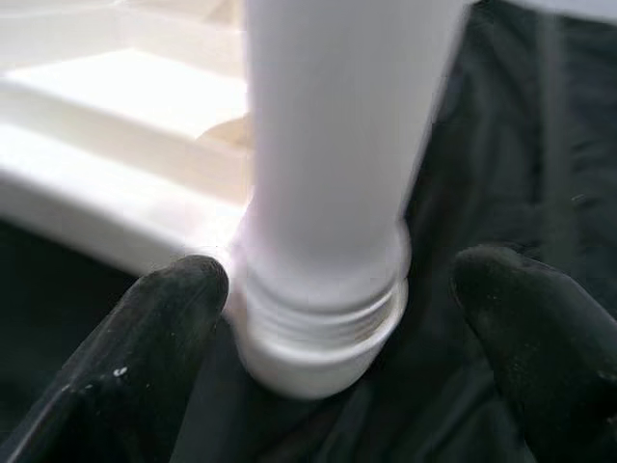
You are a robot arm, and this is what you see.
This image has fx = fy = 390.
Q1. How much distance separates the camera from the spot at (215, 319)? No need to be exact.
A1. Approximately 0.09 m.

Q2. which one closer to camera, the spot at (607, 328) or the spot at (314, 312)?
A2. The spot at (607, 328).

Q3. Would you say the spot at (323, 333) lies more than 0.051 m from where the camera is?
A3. yes

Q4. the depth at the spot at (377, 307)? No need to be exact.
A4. Maybe 0.11 m.

